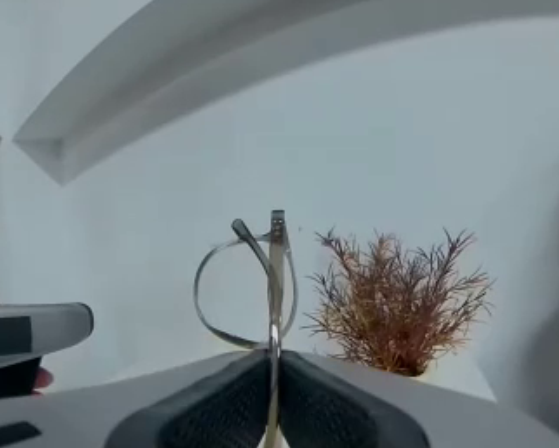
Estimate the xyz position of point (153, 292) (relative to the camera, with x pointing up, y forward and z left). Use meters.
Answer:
(-0.166, 0.587, 0.303)

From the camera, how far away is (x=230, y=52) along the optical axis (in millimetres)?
462

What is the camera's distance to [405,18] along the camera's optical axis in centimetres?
35.0

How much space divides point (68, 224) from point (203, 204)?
547mm

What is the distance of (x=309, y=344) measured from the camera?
463mm

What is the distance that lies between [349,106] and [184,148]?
336 mm

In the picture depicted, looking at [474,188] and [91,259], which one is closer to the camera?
[474,188]

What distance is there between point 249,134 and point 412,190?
30.0 centimetres

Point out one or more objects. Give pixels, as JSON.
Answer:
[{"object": "glasses", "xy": [245, 287]}]

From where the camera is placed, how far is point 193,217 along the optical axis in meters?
0.525

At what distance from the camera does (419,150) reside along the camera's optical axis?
0.372 m

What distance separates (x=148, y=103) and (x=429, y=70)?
1.908ft

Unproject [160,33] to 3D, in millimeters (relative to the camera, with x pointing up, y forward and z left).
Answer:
(370, 418, 233)

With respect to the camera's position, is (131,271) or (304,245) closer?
(304,245)

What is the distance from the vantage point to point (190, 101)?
504mm

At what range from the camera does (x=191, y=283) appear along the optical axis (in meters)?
0.544

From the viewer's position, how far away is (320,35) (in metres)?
0.403
